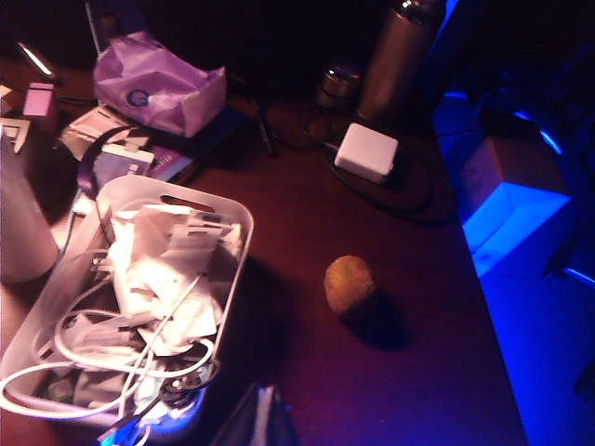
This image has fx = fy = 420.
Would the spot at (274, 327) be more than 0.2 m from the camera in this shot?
Yes
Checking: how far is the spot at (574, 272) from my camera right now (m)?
1.614 m
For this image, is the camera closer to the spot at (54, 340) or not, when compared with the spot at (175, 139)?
Yes
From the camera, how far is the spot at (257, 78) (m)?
0.686 m
